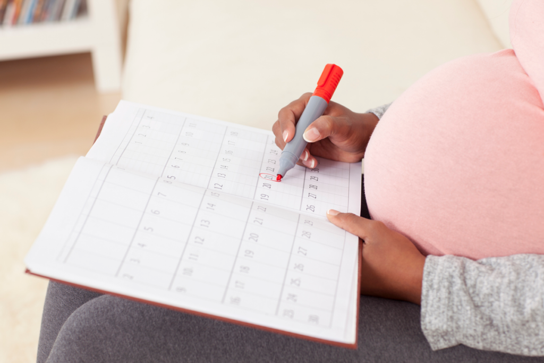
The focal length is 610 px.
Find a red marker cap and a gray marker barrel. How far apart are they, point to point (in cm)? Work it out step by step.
Red marker cap: pixel (329, 82), depth ≈ 61.9 cm
Gray marker barrel: pixel (310, 116), depth ≈ 61.1 cm
Offset in the image plane ≈ 4.1 cm
Depth offset = 61.9 − 61.1 = 0.8 cm
Total distance = √(offset in the image plane² + depth offset²) = √(4.1² + 0.8²) = 4.2 cm
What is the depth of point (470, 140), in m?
0.535
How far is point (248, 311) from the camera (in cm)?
48.1
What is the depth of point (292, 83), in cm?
83.5
